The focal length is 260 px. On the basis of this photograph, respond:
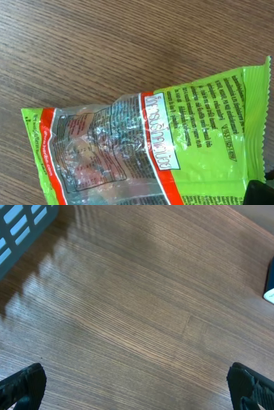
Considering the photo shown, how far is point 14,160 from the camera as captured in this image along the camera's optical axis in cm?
19.7

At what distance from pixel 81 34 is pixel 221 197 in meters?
0.15

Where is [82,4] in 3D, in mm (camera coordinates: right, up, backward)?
(-43, 77, -199)

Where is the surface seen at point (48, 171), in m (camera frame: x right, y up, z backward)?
(-0.059, -0.046, -0.170)

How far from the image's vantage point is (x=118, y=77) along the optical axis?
201 mm

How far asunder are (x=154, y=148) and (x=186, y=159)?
0.062ft

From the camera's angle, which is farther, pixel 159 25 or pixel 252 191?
pixel 159 25

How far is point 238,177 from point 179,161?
3.0cm

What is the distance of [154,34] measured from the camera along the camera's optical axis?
0.20 m

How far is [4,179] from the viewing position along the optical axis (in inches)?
7.75

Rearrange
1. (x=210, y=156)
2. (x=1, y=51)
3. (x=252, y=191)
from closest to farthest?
(x=252, y=191), (x=210, y=156), (x=1, y=51)

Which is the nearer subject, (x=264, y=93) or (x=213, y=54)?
(x=264, y=93)

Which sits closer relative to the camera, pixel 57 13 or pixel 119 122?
pixel 119 122

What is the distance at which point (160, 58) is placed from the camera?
202 millimetres

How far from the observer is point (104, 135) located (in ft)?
0.52

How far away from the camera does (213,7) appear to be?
0.670ft

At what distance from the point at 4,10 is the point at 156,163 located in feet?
0.54

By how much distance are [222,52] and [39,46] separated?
14.2 cm

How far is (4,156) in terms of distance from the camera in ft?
0.65

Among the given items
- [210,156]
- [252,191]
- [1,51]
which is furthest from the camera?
[1,51]

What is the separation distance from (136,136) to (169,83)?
65mm

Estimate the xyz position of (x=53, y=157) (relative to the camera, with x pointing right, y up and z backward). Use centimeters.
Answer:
(-5.5, -3.6, -16.7)

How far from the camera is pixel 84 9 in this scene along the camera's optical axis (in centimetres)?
19.9
